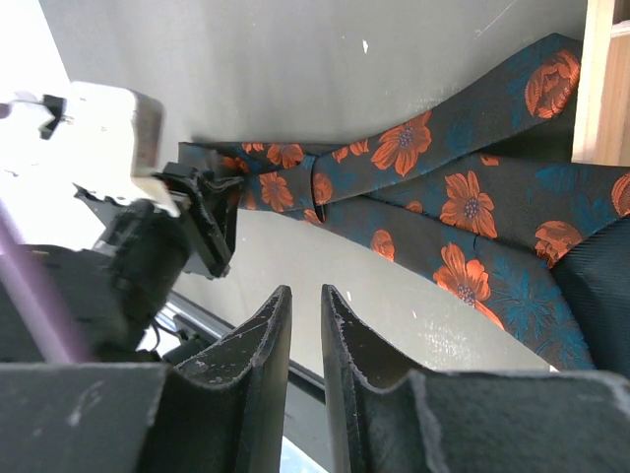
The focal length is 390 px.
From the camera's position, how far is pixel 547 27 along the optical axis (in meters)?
0.16

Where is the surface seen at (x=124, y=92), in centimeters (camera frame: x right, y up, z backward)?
(-9.1, 7.1, -18.3)

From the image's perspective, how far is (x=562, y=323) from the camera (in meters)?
0.14

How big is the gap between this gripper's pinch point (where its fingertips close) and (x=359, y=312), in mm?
181

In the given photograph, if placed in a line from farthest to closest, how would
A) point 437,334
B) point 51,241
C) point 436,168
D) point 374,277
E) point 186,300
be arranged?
point 51,241, point 186,300, point 374,277, point 437,334, point 436,168

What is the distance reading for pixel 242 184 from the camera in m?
0.35

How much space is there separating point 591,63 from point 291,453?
55.7cm

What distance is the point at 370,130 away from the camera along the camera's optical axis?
0.24m

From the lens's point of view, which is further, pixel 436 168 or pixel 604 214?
pixel 436 168

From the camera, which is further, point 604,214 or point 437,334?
point 437,334

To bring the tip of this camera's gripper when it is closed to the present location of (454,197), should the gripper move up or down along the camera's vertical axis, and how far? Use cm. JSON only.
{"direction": "up", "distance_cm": 4.1}

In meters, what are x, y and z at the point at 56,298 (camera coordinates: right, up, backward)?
(-0.101, -0.023, -0.150)

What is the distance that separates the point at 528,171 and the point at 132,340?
8.43 inches

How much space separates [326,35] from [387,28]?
0.04 meters

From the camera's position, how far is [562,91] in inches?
5.16

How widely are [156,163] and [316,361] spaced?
0.27m

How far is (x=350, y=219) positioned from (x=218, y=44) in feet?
0.61

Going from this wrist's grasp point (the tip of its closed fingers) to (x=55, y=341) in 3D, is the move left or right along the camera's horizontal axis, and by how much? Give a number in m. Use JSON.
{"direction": "left", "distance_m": 0.094}

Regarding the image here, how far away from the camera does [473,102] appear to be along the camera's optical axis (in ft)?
0.55

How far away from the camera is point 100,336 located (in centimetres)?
15.7

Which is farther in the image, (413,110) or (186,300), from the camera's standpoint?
(186,300)

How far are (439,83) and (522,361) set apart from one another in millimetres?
168

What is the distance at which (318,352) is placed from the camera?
0.39m

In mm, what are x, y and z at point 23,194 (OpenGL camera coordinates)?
(-508, 79, -664)

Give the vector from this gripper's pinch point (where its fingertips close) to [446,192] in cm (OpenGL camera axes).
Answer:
(7.1, 4.4, -4.7)

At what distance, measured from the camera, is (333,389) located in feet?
0.23

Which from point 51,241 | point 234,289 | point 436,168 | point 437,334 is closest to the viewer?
point 436,168
